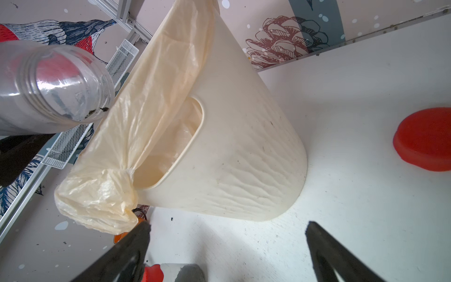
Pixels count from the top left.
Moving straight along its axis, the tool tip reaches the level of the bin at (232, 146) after 7.6 centimetres.
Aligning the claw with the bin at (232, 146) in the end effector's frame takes 0.5 centimetres to the right and 1.1 centimetres up.
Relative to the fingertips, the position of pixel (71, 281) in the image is lower.
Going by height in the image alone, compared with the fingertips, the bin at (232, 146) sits higher.
